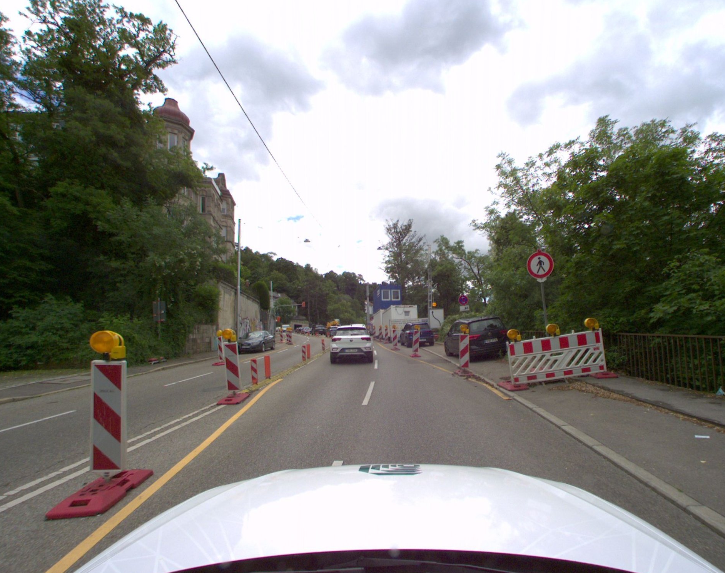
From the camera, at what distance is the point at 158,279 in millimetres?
20311

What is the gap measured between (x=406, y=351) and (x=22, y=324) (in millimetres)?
17354

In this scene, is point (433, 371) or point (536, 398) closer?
point (536, 398)

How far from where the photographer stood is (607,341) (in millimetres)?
8734

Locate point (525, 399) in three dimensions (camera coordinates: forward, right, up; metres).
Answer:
(6.78, 3.13, -2.13)

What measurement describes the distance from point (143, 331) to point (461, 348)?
15481 mm

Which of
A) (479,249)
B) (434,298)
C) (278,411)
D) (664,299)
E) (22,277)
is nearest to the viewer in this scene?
(278,411)

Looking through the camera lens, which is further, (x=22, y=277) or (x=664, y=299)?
(x=22, y=277)

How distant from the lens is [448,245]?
3338 cm

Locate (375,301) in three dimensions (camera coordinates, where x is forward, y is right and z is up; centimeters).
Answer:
(4573, 180, -188)

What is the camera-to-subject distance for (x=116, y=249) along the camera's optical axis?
21348mm

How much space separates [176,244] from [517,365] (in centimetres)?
1797

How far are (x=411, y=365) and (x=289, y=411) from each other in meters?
7.74

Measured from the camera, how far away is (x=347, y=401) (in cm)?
744

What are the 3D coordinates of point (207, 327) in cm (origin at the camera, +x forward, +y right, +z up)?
(2463, -987, -271)

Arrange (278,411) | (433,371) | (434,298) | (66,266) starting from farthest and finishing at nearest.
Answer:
1. (434,298)
2. (66,266)
3. (433,371)
4. (278,411)

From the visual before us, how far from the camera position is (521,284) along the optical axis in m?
14.4

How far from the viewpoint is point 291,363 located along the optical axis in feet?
51.5

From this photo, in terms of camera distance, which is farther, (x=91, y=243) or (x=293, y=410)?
(x=91, y=243)

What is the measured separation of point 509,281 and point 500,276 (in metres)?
0.91

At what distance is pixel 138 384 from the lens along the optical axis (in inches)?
458

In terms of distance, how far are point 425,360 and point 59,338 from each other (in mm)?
15874

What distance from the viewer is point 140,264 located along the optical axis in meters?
19.4
